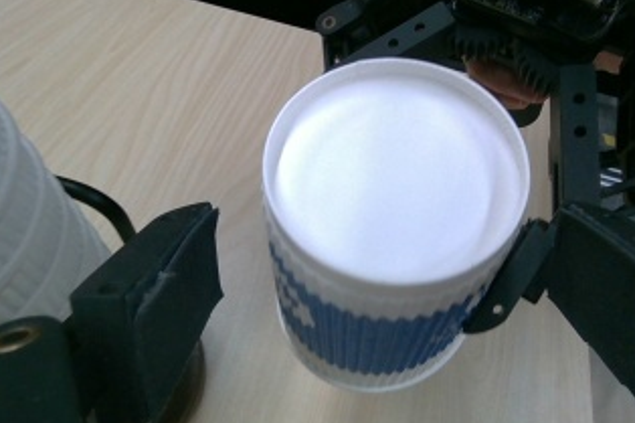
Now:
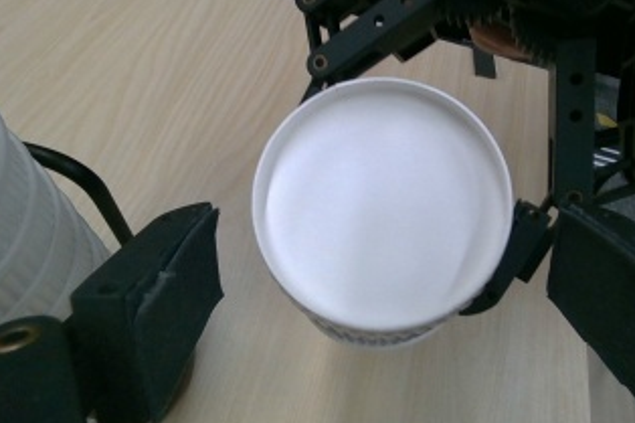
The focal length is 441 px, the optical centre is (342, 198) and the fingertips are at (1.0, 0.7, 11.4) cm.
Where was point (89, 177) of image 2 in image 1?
[111, 206]
